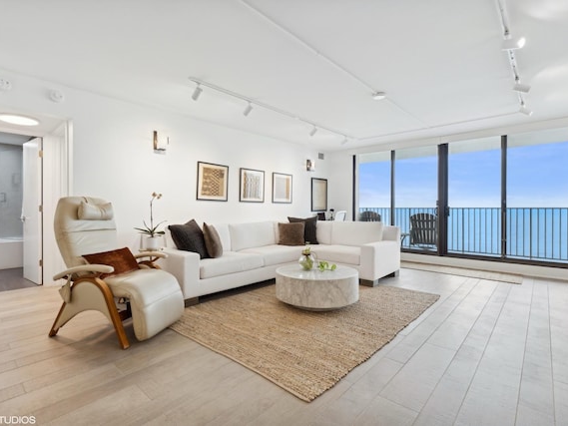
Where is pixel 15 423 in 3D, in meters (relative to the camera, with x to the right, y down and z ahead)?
(-1.33, 1.04, 1.46)

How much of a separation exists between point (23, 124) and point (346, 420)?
15.1ft

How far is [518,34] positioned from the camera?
247cm

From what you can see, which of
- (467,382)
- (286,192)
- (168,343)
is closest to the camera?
(467,382)

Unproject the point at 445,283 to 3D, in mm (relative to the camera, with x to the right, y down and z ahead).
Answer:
(2307, 1015, 4394)

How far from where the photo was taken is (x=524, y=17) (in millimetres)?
2232

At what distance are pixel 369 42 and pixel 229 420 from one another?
2.86 m

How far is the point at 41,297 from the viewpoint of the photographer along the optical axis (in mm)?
3502

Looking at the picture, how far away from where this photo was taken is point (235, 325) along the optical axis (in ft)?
8.97

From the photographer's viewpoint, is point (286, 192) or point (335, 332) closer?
point (335, 332)

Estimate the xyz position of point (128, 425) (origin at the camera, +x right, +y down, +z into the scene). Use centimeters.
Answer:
(-76, 104, 146)

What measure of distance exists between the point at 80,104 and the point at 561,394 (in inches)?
196

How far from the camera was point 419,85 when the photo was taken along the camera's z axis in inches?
136

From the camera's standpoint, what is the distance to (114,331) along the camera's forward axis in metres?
2.59

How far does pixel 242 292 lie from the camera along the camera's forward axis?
3.85m

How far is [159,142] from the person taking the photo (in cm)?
417

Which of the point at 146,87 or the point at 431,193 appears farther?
the point at 431,193

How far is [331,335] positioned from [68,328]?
2.32 m

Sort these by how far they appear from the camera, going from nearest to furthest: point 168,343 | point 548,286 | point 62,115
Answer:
1. point 168,343
2. point 62,115
3. point 548,286

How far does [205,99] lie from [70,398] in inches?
132

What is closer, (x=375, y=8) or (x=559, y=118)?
(x=375, y=8)

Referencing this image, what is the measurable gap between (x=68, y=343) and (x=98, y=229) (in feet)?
3.49

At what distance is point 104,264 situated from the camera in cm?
260
